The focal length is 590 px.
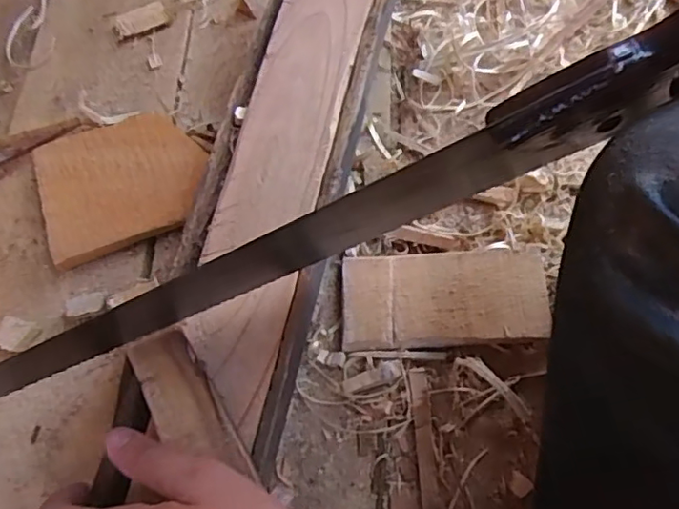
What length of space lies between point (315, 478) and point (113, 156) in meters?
0.254

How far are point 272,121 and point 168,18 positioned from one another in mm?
175

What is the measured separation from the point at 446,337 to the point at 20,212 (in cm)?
30.7

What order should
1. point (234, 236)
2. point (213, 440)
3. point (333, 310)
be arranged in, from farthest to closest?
point (333, 310) → point (234, 236) → point (213, 440)

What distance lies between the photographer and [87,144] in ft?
1.353

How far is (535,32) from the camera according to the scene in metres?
0.459

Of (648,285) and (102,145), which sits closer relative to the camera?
(648,285)

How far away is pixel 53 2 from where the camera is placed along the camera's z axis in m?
0.489

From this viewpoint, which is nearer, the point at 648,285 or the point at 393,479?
the point at 648,285

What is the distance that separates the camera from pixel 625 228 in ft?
0.738

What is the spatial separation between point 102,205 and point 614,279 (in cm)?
31.9

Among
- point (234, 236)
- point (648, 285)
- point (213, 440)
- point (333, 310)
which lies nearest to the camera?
point (648, 285)

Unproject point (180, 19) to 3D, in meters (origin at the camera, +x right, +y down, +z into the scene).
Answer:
(-0.129, -0.191, 0.477)

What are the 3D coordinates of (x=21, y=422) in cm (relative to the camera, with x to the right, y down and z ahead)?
(-19.4, 10.3, 35.9)

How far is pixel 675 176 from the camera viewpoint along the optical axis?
0.214 meters

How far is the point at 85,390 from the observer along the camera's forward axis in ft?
1.209

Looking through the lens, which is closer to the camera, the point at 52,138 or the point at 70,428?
the point at 70,428

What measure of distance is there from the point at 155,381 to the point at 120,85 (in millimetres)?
257

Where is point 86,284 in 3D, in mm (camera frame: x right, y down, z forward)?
(-169, 20, 393)

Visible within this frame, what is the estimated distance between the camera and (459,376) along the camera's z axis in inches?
14.45

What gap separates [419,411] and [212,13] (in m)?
0.351

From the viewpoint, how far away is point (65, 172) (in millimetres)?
406

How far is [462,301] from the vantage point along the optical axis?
374 millimetres
